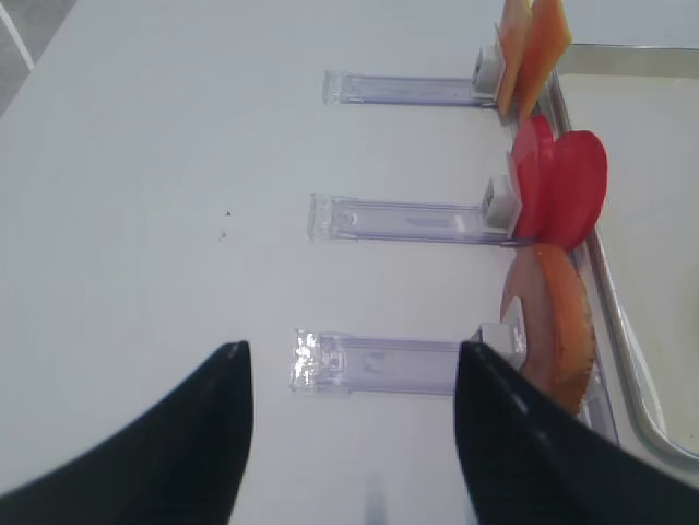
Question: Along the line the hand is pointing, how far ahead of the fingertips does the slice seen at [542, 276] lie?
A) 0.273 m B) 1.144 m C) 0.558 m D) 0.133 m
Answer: D)

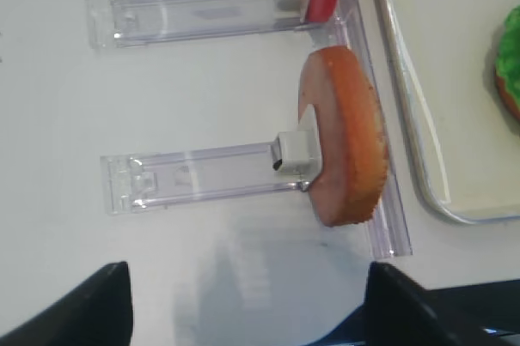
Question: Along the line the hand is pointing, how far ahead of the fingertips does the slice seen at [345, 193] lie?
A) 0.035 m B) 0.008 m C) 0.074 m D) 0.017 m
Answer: C)

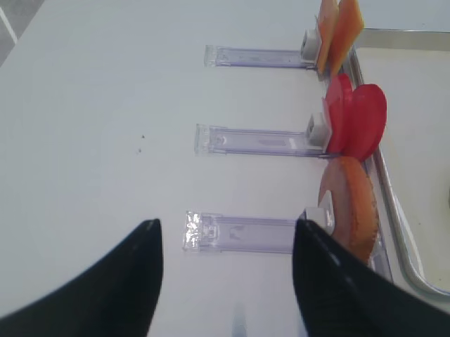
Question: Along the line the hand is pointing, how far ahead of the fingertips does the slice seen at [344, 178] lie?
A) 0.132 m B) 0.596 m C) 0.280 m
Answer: A)

